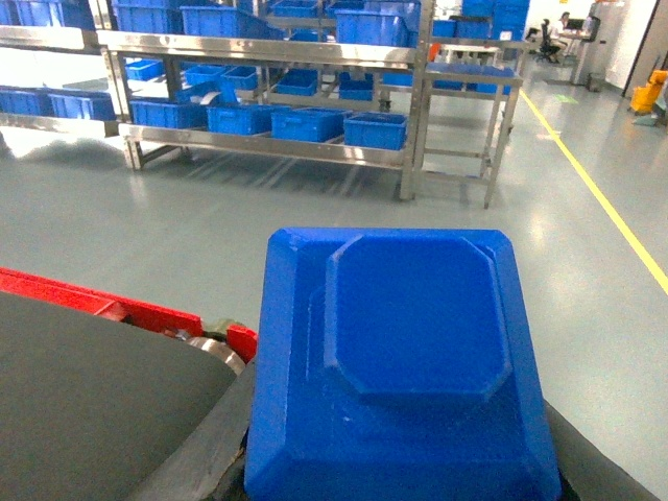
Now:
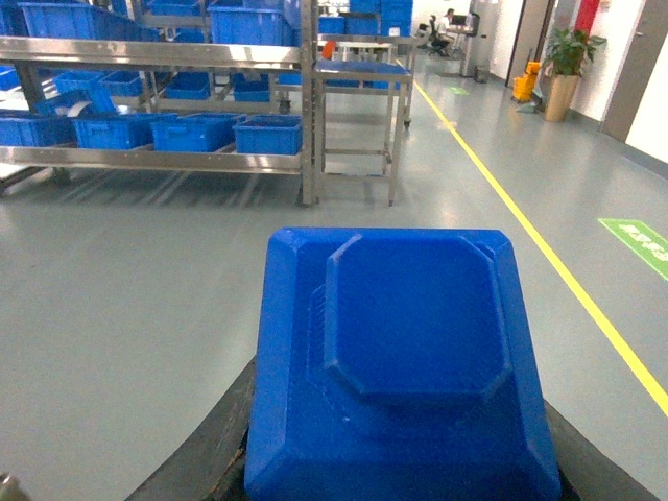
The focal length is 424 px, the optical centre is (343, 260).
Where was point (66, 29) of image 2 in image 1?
[214, 29]
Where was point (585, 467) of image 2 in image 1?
on the gripper
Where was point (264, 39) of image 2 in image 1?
[384, 39]
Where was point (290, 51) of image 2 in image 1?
[405, 52]
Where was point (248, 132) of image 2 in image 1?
[358, 126]
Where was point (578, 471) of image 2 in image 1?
on the gripper
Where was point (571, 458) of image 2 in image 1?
on the gripper
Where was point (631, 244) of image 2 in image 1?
out of view
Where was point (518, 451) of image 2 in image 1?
on the gripper
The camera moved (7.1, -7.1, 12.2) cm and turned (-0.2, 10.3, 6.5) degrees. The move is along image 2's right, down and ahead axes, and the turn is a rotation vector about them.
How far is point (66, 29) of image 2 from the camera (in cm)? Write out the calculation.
In image 1: (214, 29)
Lens distortion: small
Corrected for the turn = (214, 29) rotated by (0.2, -10.3, -6.5) degrees = (96, 30)
Parallax in x = 96 - 66 = 30 px
Pixels from centre = 96 - 343 = -247 px
Depth = (focal length × move right - pixels from centre × move ahead) / parallax = (424 × 7.1 - (-247) × 12.2) / 30 = (3010.4 - (-3013.4)) / 30 = 6023.8 / 30 = 200.8 cm
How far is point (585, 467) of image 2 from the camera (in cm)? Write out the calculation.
In image 1: it moves with the camera, so can't triangulate
Depth ≈ 6.5 cm
